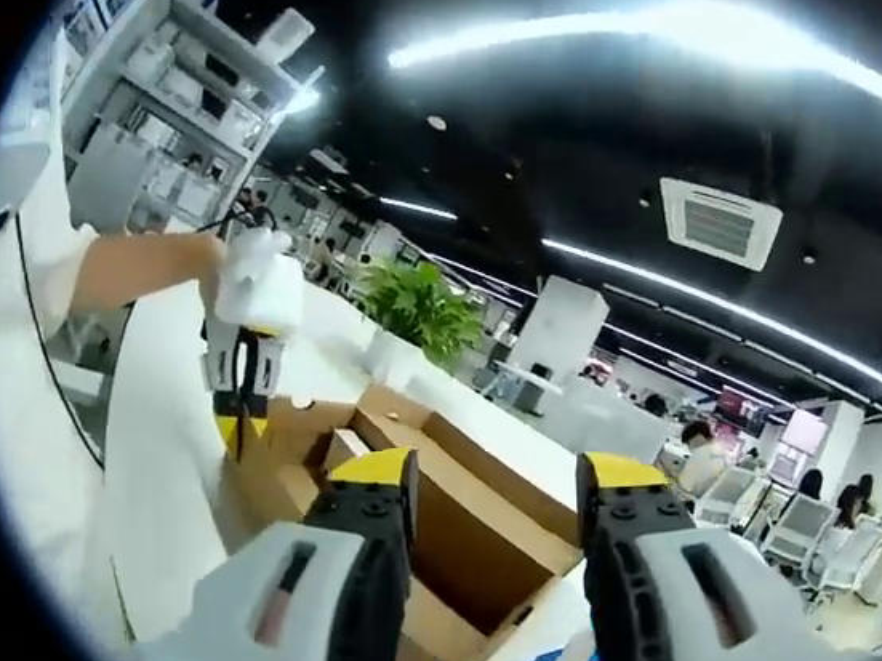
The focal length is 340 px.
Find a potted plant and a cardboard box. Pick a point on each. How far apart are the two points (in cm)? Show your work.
Potted plant: at (429, 320), depth ≈ 82.2 cm
Cardboard box: at (485, 554), depth ≈ 23.7 cm
Offset in the image plane ≈ 22.6 cm
Depth offset = 82.2 - 23.7 = 58.5 cm
Distance = sqrt(offset in the image plane^2 + depth offset^2) = sqrt(22.6^2 + 58.5^2) = 62.7 cm
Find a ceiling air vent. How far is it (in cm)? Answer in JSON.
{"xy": [721, 224], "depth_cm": 208.0}
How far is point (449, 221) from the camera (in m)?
4.782
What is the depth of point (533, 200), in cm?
370.9
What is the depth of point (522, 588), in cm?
21.0
